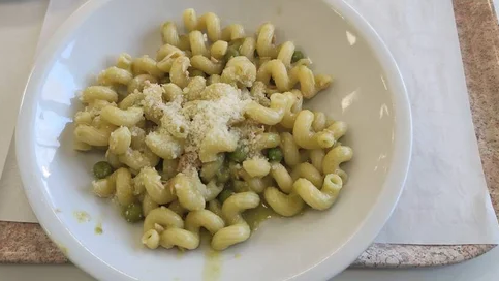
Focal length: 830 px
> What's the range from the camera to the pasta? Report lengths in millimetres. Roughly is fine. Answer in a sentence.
The pasta sits about 463 millimeters away.
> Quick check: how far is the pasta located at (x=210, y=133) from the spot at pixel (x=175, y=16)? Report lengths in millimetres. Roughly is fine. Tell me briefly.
About 119 millimeters.
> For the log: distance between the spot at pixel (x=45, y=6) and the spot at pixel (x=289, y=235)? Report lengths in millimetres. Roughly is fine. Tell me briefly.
About 254 millimeters apart.
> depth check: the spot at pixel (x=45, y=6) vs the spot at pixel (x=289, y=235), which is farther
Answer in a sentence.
The spot at pixel (x=45, y=6) is the more distant one.
